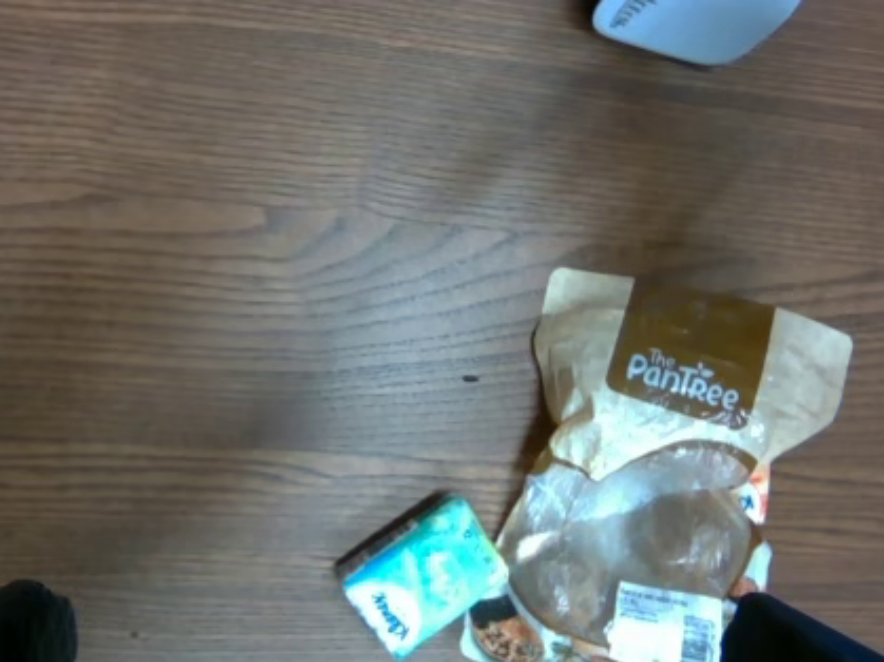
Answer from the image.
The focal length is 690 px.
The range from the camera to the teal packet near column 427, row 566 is 34.2 centimetres.
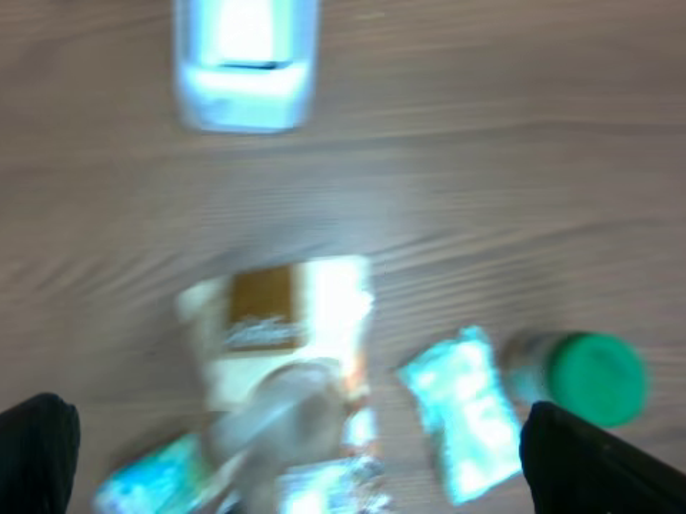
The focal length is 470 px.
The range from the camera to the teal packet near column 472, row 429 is 37.6 centimetres.
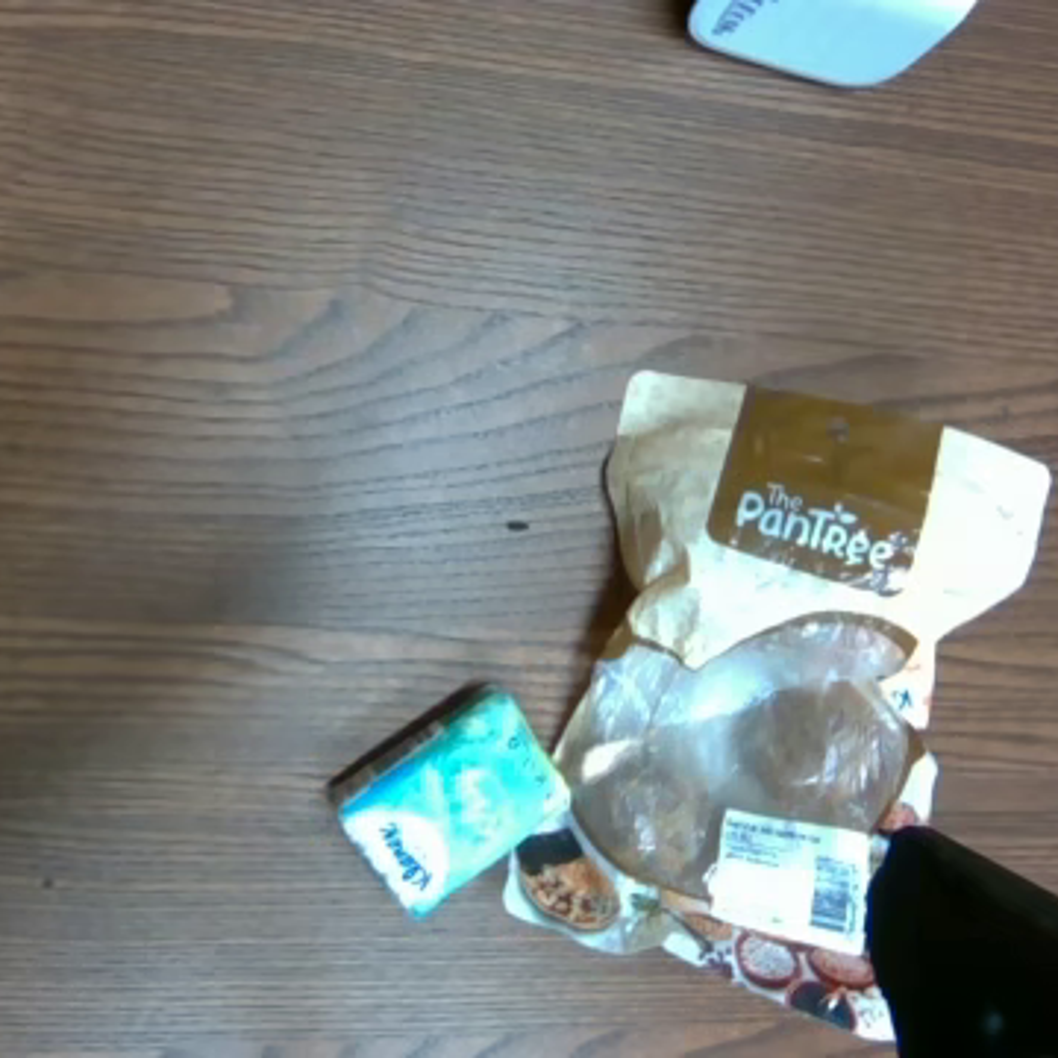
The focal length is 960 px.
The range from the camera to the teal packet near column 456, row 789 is 34.2 centimetres.
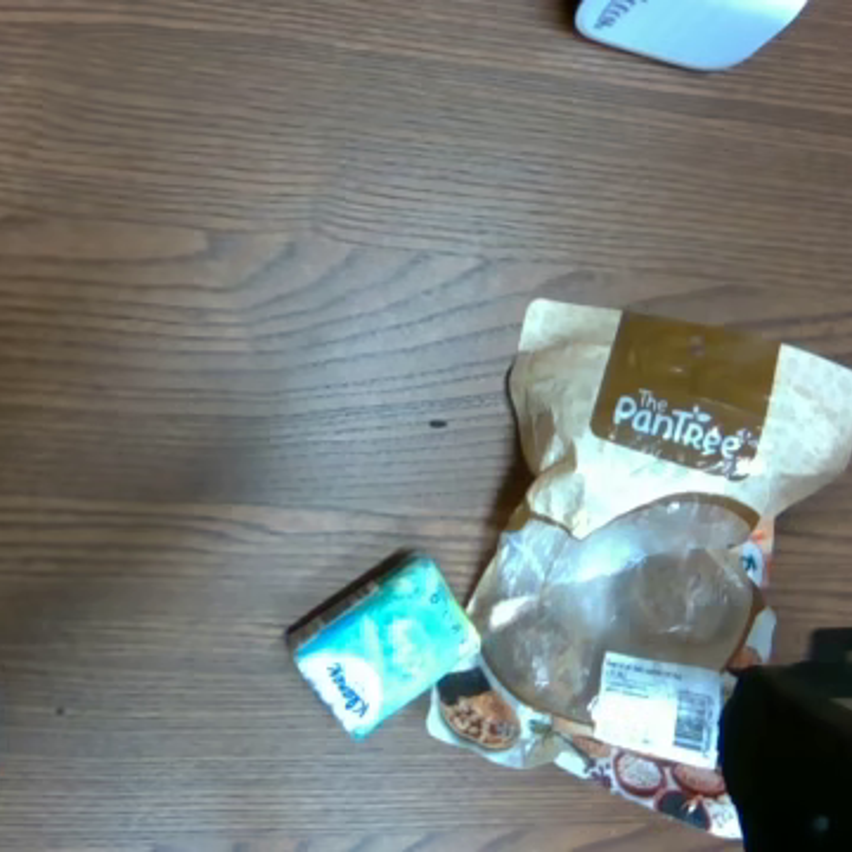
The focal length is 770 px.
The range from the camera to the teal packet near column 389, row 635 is 34.2 centimetres.
